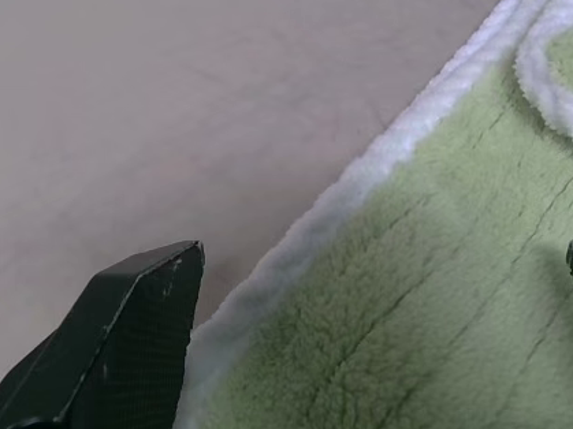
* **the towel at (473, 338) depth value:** 9.6 cm
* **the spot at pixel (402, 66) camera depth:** 15.7 cm
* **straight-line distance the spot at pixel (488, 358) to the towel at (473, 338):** 0.4 cm
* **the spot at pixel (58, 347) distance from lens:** 6.5 cm
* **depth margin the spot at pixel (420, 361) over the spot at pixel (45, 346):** 2.8 cm
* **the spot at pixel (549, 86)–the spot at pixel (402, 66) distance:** 4.9 cm
